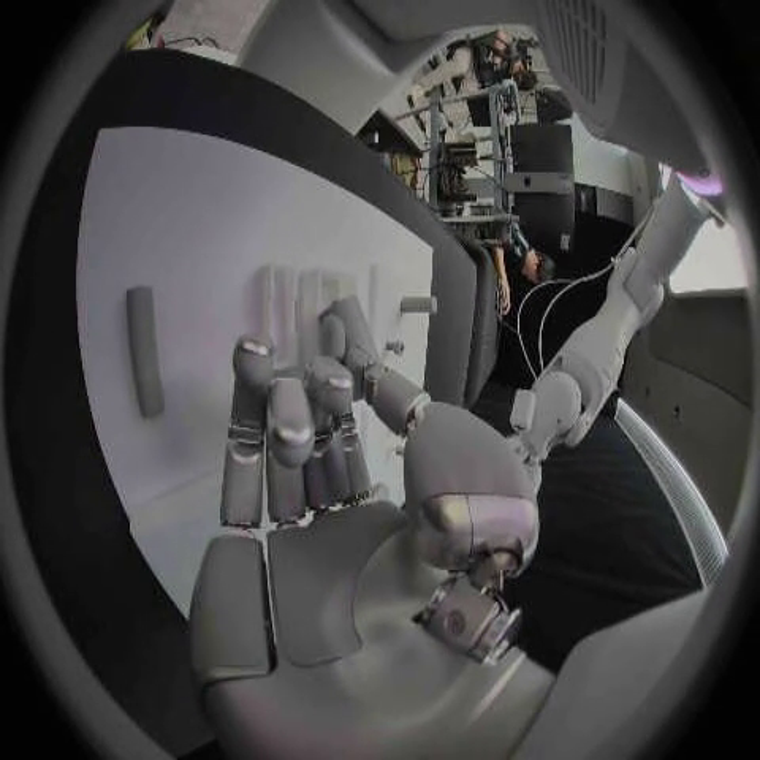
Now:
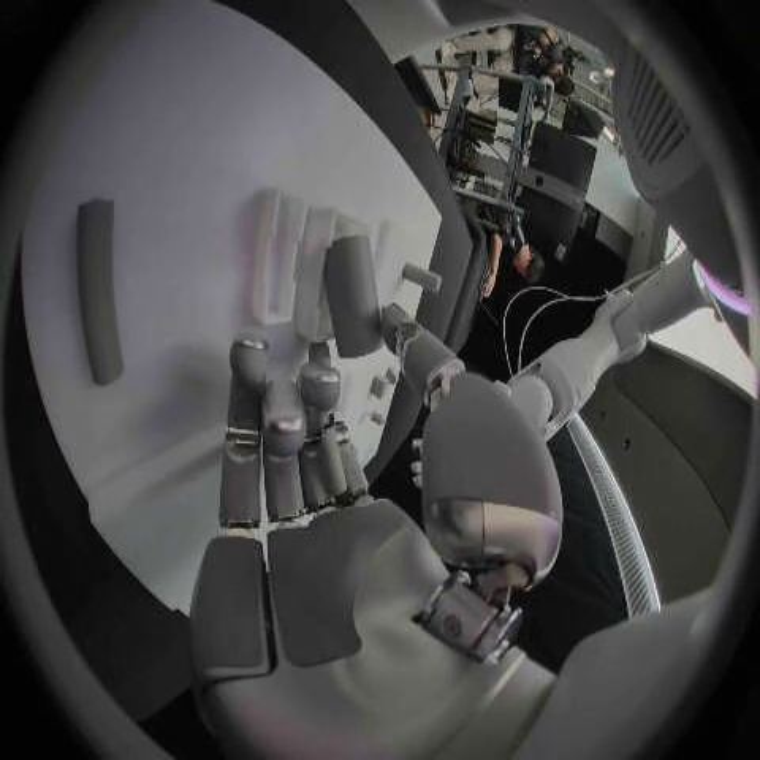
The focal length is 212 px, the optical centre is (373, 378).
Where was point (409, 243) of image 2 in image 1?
[403, 280]
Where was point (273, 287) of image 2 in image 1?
[279, 339]
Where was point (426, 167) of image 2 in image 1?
[405, 209]
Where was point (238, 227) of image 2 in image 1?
[246, 296]
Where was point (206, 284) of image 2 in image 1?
[226, 342]
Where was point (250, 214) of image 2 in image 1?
[254, 285]
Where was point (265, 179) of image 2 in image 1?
[261, 256]
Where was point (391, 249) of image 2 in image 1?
[385, 289]
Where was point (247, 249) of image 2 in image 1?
[255, 312]
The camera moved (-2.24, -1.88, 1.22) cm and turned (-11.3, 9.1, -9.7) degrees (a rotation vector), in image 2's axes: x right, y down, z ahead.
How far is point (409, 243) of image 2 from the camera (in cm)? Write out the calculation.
Same point in image 1: (403, 280)
Lens distortion: too large to triangulate
Depth by eye ~ 21.9 cm
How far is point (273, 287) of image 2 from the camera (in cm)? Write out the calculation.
Same point in image 1: (279, 339)
Lens distortion: too large to triangulate
Depth by eye ~ 10.5 cm
